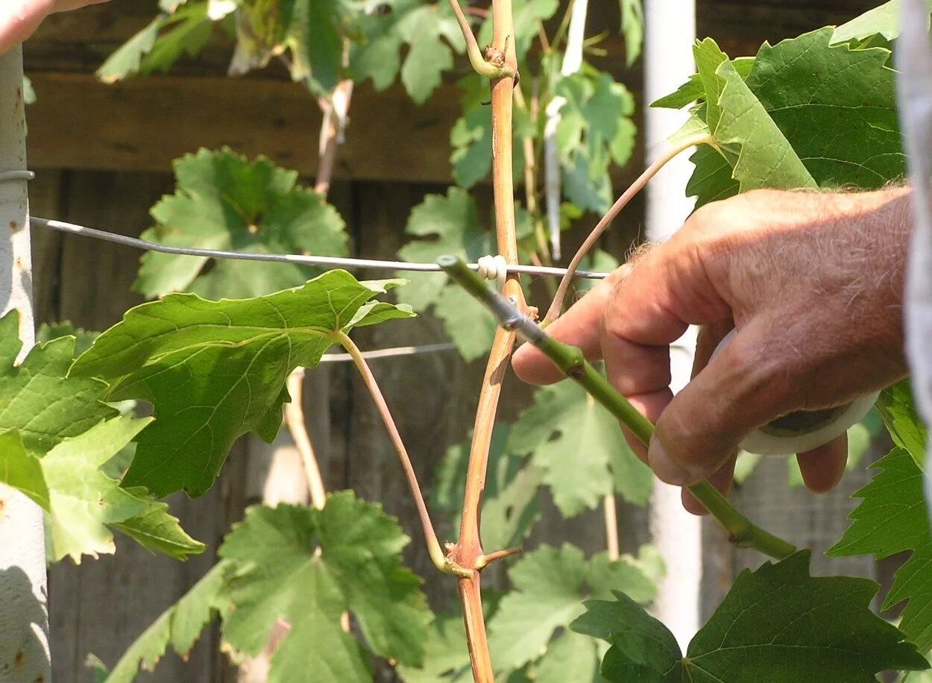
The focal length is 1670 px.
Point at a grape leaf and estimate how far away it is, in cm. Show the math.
Position in the image: (219, 368)
Edges: (124, 477), (398, 282)
Size in pixels = sqrt((398 - 124)^2 + (477 - 282)^2) = 336 px
True size: about 13.3 cm
Depth = focal length * true size / size in pixels = 1670 * 13.3 / 336 = 66.1 cm
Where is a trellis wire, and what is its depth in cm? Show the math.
Position in the image: (294, 257)
Edges: (33, 220), (606, 276)
Size in pixels = sqrt((606 - 33)^2 + (276 - 220)^2) = 576 px
True size: about 23.9 cm
Depth = focal length * true size / size in pixels = 1670 * 23.9 / 576 = 69.3 cm
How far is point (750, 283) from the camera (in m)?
0.598
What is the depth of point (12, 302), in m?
0.647
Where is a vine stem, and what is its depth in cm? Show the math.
Position in the image: (611, 402)
Edges: (443, 256), (786, 555)
Size in pixels = sqrt((786 - 443)^2 + (555 - 256)^2) = 455 px
True size: about 15.9 cm
Depth = focal length * true size / size in pixels = 1670 * 15.9 / 455 = 58.4 cm
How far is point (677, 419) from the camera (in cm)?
60.0
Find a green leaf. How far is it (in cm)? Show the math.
Position in the image: (760, 634)
Edges: (575, 629), (897, 629)
Size in pixels = 897 - 575 = 322 px
True size: about 12.9 cm
Depth = focal length * true size / size in pixels = 1670 * 12.9 / 322 = 66.9 cm
